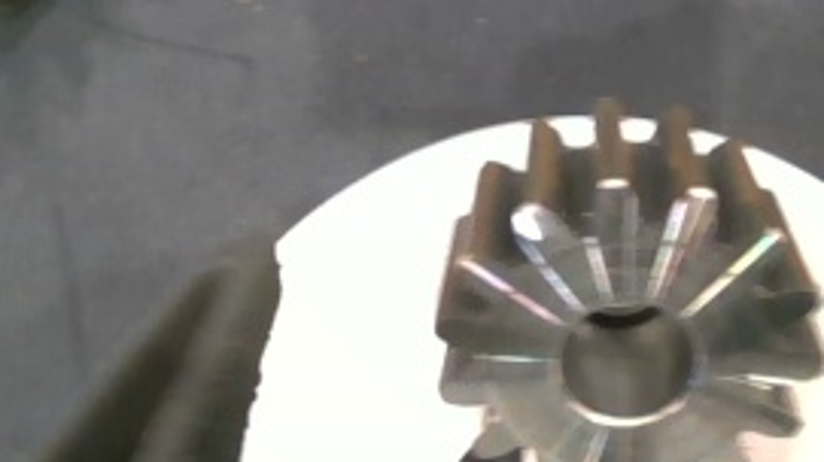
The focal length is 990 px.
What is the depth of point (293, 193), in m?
0.157
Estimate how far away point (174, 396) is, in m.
0.094
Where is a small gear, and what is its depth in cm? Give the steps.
Position in the image: (624, 326)
Opposite edges: (439, 303), (816, 303)
Size in pixels = 816 - 439 = 377 px
Real size ~ 4.1 cm
Distance from the camera = focal length * real size / size in pixels = 990 * 4.1 / 377 = 10.8 cm
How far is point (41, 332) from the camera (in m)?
0.165
